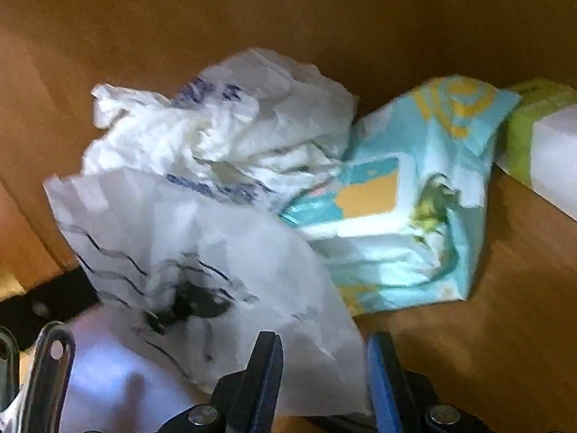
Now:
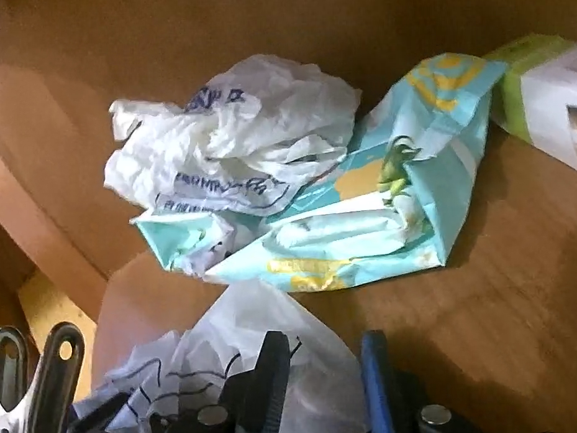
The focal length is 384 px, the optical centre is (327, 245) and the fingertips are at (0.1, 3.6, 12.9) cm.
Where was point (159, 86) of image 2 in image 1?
[150, 70]
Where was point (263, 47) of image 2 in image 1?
[261, 43]
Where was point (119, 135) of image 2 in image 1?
[101, 122]
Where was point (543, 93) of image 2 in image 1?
[554, 142]
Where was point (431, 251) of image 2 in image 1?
[453, 285]
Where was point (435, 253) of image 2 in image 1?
[456, 287]
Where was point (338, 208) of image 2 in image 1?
[347, 228]
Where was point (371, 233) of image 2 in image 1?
[393, 263]
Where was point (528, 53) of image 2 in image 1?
[540, 99]
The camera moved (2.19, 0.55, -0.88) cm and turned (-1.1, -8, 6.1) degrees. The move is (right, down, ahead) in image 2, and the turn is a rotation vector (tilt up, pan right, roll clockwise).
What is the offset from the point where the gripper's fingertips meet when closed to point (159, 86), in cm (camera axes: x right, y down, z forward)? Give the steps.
In image 1: (150, 70)
Lens distortion: too large to triangulate
Depth ≈ 24.8 cm
Right of the camera ≈ -12.5 cm
Down from the camera ≈ -11.7 cm
From the fingertips = (right, down, depth) − fingertips = (-12.5, -11.7, 24.8) − (0.1, 3.6, 12.9) = (-12.6, -15.3, 11.9) cm
Between the fingers? no
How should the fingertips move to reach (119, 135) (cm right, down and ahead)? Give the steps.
In image 1: (101, 122)
Lens distortion: too large to triangulate
Depth ≈ 20.6 cm
Right of the camera ≈ -12.9 cm
Down from the camera ≈ -6.8 cm
From the fingertips = (right, down, depth) − fingertips = (-12.9, -6.8, 20.6) − (0.1, 3.6, 12.9) = (-13.0, -10.4, 7.7) cm
Between the fingers? no
